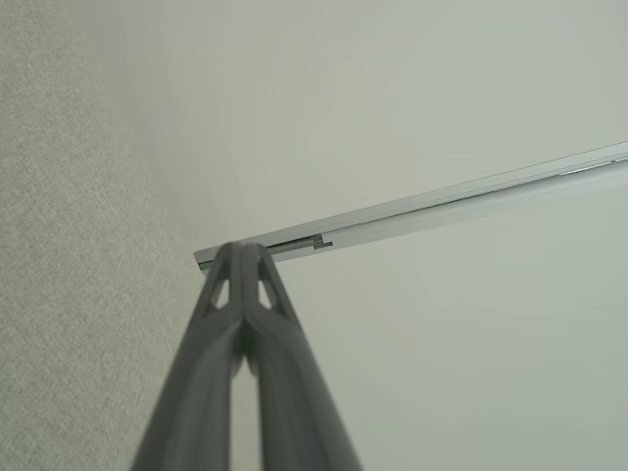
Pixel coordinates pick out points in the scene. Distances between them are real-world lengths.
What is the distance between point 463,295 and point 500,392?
272mm

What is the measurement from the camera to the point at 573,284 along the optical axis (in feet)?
2.696

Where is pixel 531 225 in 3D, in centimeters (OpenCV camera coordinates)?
(37.7, -1.8, 76.8)

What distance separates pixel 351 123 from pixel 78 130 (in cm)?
48.4

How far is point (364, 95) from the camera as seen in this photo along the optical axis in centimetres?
65.7

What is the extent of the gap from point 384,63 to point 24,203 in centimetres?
57.2

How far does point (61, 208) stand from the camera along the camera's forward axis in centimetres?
21.9

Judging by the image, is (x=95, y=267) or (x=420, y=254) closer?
(x=95, y=267)

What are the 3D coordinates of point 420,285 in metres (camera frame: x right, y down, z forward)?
(0.200, 0.095, 0.813)

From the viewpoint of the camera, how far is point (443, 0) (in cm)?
60.7

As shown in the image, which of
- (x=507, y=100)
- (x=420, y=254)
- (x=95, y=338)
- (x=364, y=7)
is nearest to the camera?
(x=95, y=338)

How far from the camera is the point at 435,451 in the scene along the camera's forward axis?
100.9 cm

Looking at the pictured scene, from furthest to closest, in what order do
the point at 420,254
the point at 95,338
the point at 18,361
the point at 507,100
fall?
1. the point at 420,254
2. the point at 507,100
3. the point at 95,338
4. the point at 18,361

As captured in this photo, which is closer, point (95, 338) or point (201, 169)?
point (95, 338)

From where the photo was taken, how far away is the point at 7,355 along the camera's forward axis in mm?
161

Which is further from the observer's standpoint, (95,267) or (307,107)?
(307,107)

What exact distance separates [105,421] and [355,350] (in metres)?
0.708

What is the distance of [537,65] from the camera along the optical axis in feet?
2.137

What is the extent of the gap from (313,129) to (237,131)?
12.7cm

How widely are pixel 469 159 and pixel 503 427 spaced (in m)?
0.644

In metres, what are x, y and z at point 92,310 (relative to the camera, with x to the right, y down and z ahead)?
(-0.131, 0.045, 0.224)

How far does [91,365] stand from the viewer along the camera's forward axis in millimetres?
212

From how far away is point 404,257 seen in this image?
0.787 meters
